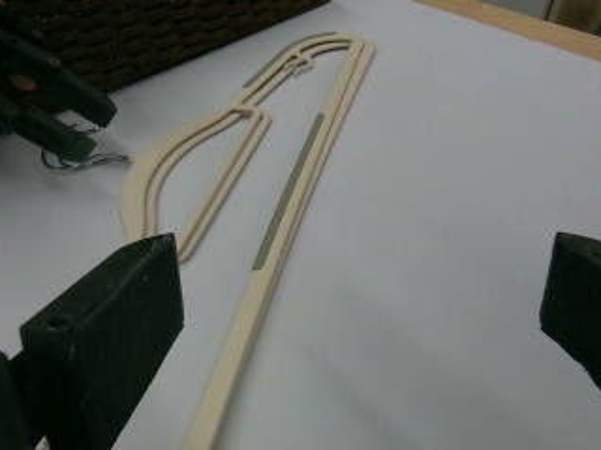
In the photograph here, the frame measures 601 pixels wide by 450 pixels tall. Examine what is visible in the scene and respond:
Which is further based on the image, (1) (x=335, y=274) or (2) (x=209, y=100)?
(2) (x=209, y=100)

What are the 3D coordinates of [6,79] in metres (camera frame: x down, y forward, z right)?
(-0.097, 0.280, -0.194)

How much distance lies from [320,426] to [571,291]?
0.126m

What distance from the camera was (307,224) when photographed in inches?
9.93

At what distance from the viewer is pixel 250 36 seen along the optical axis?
1.403 ft

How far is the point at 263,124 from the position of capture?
1.048 ft

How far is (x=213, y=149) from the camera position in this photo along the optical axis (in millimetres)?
309

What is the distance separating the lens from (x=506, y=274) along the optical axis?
214 millimetres

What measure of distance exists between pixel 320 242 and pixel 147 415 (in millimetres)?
123

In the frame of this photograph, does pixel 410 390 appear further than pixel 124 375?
Yes

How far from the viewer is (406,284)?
0.217 metres

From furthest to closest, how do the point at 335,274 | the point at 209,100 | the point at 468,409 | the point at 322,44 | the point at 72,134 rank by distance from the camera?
the point at 322,44 > the point at 209,100 > the point at 72,134 > the point at 335,274 > the point at 468,409

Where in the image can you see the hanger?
[288,205]

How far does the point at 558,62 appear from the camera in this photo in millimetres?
347

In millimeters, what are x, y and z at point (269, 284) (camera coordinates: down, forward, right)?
(32, 219, -16)

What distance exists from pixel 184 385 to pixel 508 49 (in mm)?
387

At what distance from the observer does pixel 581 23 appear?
138.6 cm

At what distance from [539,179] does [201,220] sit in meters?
0.221
